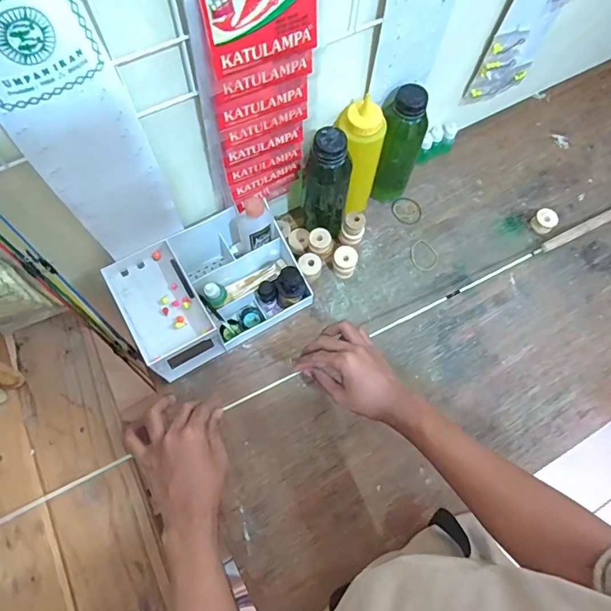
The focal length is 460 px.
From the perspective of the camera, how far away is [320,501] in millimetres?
576

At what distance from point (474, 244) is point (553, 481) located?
3.245ft

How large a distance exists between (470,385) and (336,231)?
28.9 centimetres

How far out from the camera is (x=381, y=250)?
70.2cm

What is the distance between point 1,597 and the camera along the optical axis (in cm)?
45.3

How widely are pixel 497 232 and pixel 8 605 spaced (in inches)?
30.33

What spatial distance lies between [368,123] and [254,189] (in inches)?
6.39

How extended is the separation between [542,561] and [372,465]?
232 millimetres

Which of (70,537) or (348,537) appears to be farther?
(348,537)

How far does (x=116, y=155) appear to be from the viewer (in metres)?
0.405

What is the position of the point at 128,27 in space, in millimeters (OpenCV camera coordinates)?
(-136, -214, 352)

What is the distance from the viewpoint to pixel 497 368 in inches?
25.35

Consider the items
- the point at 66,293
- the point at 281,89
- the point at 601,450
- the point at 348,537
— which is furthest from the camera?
the point at 601,450

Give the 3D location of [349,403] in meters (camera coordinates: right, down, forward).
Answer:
(0.050, 0.110, 0.511)

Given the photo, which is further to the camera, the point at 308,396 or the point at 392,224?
the point at 392,224

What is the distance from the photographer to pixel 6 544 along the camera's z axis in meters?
0.467

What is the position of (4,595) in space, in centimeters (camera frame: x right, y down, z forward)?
(-29.9, 28.8, 45.4)

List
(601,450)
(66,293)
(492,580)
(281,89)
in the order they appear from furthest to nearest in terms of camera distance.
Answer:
1. (601,450)
2. (66,293)
3. (281,89)
4. (492,580)

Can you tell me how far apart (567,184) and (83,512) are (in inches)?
32.86

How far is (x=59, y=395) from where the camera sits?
528 mm

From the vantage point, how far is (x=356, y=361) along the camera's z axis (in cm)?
51.1

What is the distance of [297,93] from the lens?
0.463 m

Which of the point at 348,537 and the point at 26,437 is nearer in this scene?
the point at 26,437
